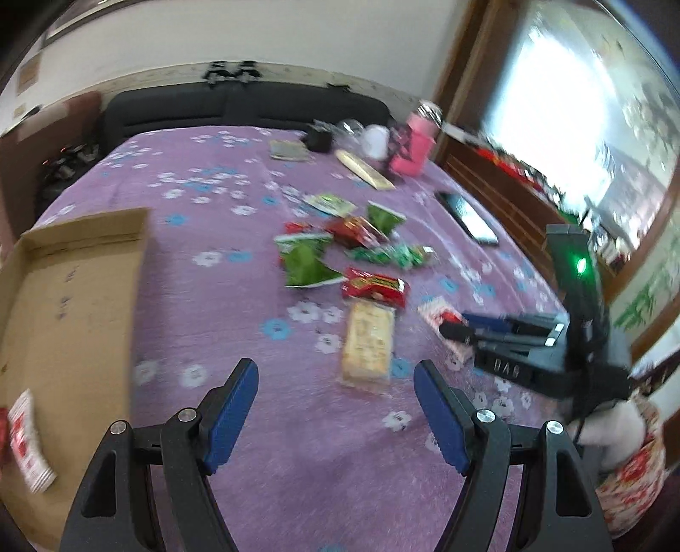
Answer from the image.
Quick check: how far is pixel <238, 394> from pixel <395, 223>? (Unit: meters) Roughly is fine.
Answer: About 0.29m.
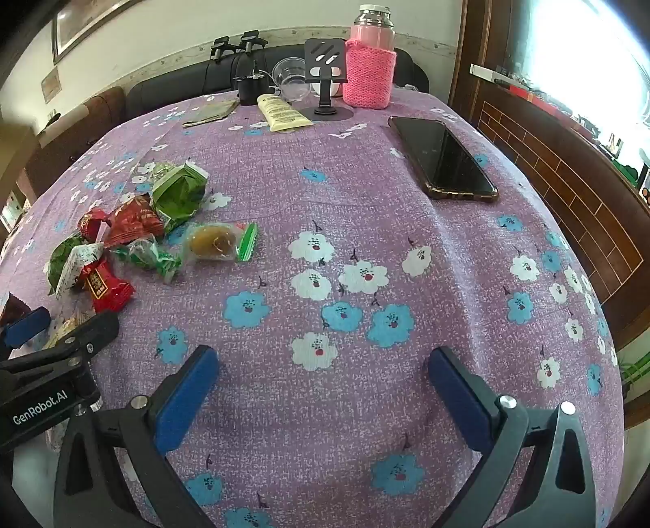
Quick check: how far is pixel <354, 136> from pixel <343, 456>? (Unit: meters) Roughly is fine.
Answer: About 0.28m.
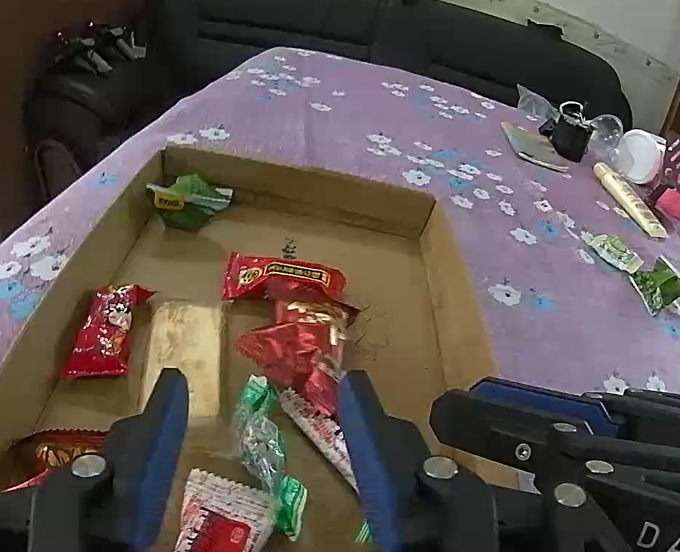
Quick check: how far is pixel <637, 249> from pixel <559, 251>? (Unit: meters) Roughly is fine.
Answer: About 0.15m.
